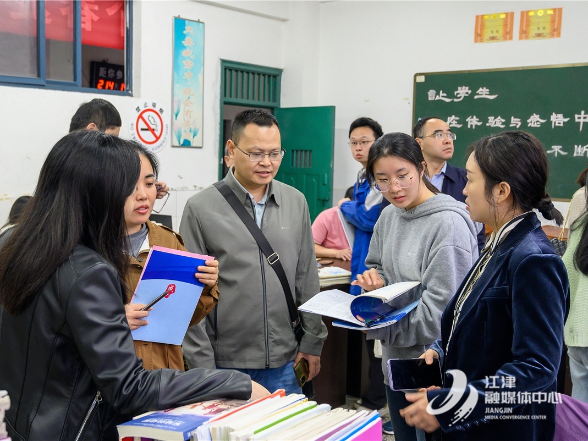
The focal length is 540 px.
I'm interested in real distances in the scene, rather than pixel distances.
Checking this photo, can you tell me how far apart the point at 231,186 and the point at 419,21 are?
4.36 m

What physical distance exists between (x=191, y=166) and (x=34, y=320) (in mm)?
4569

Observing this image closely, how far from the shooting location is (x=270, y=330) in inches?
78.0

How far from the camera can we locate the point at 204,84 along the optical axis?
564cm

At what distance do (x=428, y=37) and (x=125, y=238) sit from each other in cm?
509

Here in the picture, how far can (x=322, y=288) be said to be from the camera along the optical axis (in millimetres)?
2916

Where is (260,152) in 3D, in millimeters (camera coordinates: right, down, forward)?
(-124, -250, 1991)

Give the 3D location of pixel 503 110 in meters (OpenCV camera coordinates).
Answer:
(1.97, -1.04, 5.09)

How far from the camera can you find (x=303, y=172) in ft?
20.9

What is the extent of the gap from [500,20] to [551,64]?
65cm

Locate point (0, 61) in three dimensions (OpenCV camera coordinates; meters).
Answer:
(-2.32, -1.25, 4.26)

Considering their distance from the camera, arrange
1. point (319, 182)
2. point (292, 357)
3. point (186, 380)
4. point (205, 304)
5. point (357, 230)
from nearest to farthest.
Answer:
point (186, 380) < point (205, 304) < point (292, 357) < point (357, 230) < point (319, 182)

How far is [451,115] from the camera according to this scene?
5424 millimetres

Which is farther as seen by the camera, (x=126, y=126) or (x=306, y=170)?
(x=306, y=170)

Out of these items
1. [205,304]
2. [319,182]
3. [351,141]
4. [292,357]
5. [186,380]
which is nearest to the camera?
[186,380]

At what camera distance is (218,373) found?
1183 mm

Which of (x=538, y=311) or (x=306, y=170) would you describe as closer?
(x=538, y=311)

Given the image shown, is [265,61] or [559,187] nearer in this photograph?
[559,187]

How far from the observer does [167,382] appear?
44.0 inches

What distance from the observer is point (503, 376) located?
3.84ft

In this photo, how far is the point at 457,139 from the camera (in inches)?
211

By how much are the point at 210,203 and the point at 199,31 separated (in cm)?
406

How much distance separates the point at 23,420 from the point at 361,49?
568cm
